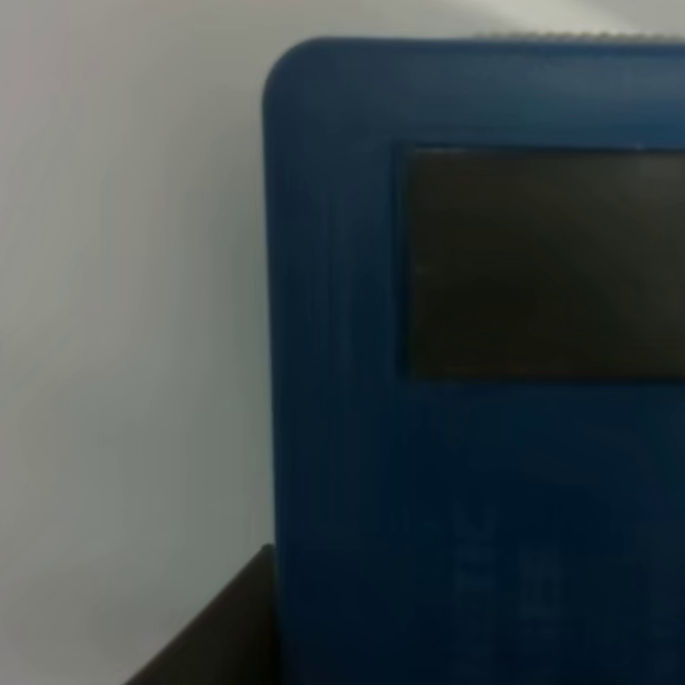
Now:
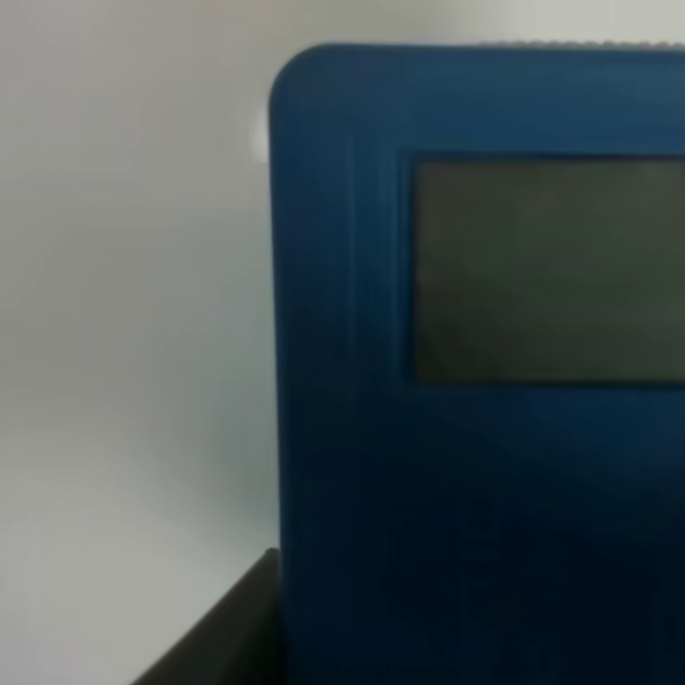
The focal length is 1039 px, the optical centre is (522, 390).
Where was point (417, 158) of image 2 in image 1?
moved
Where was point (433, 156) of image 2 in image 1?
moved
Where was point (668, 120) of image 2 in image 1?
moved
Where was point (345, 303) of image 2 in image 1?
moved
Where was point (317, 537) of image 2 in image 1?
moved
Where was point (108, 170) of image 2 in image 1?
out of view
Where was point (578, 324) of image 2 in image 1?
moved
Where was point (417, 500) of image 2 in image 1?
moved
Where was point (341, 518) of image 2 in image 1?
moved
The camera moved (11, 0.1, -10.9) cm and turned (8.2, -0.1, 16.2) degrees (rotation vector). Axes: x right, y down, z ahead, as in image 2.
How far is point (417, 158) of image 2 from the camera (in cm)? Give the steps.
In image 1: it moved, so can't triangulate
Depth by eye ~ 9.8 cm
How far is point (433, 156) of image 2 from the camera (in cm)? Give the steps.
In image 1: it moved, so can't triangulate
Depth by eye ~ 9.8 cm
